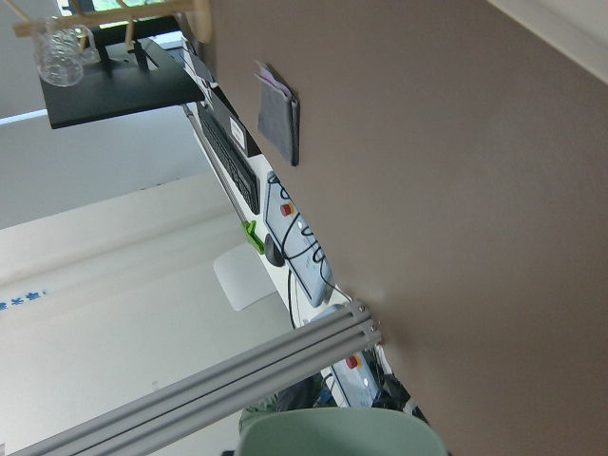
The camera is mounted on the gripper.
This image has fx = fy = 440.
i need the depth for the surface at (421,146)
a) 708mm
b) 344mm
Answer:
b) 344mm
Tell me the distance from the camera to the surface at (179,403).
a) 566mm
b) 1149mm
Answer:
a) 566mm
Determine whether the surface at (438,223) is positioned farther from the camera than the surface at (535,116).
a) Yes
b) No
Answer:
a) Yes
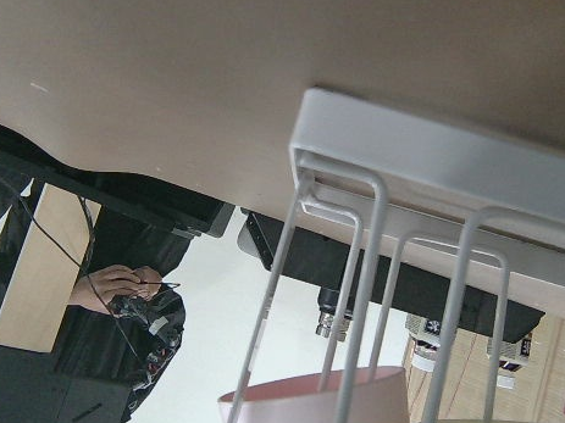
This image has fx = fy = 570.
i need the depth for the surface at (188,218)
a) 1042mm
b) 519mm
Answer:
b) 519mm
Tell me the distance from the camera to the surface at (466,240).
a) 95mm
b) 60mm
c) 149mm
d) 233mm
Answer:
c) 149mm
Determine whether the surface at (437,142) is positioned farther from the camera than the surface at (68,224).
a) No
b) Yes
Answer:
a) No
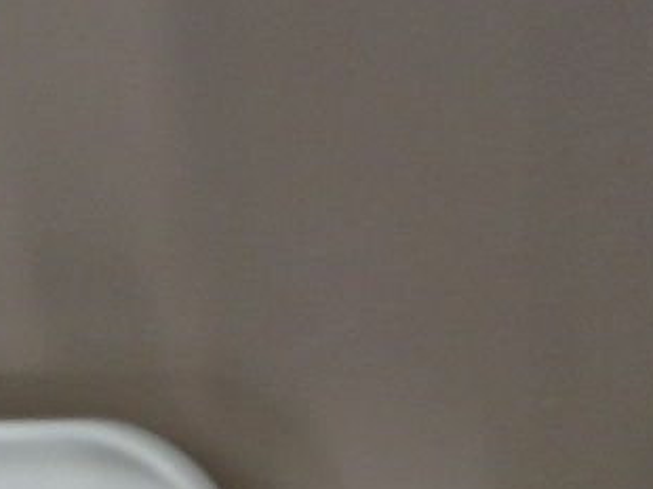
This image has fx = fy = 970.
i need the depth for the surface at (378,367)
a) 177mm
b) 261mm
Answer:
a) 177mm
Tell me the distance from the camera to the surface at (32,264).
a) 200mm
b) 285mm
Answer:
a) 200mm
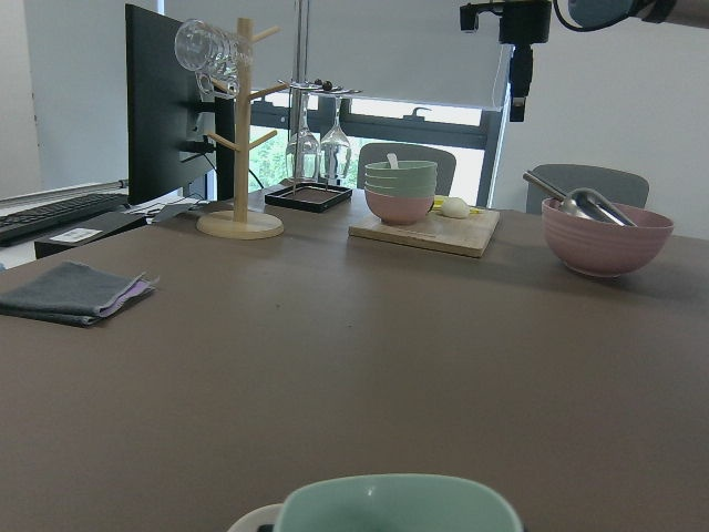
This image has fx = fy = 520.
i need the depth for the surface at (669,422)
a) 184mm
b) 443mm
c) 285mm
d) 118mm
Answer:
b) 443mm
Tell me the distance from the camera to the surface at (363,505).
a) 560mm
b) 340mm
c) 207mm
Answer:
c) 207mm
